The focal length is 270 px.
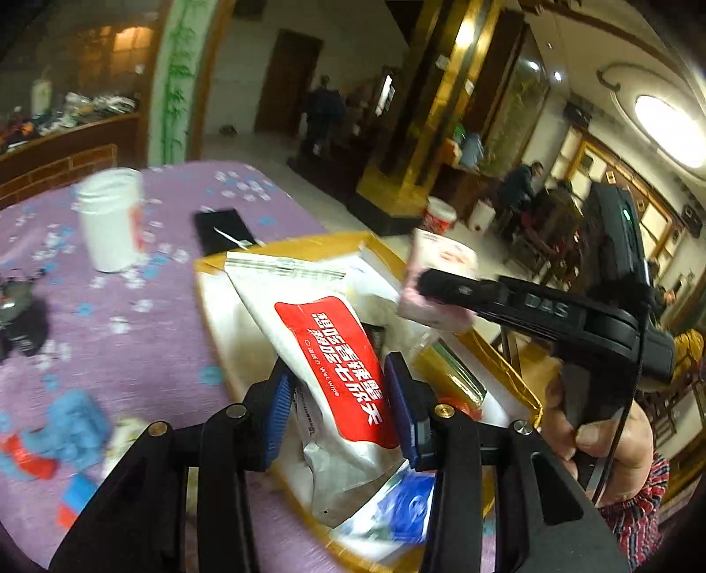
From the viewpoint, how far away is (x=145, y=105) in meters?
0.663

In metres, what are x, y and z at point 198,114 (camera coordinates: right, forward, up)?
(-0.594, 0.870, 0.740)

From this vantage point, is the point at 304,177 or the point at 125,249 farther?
the point at 304,177

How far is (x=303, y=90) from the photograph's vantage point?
394.0 centimetres

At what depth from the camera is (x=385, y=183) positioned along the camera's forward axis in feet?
6.566

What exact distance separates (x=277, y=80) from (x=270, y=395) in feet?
16.762

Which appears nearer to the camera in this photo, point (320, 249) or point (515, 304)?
point (515, 304)

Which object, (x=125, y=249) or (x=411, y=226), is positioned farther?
(x=411, y=226)

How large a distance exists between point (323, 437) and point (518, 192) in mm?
3434

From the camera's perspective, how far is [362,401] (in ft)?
0.312

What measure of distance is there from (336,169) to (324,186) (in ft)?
0.746

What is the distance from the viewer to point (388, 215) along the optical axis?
2.063 m

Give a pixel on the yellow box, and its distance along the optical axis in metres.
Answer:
[508, 370], 0.231 metres

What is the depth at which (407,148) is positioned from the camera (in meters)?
1.771

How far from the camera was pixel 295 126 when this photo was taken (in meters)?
4.377

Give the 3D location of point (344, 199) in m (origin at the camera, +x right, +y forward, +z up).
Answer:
(0.054, 2.462, 0.842)

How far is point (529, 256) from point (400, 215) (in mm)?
1787

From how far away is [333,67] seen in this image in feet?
12.115
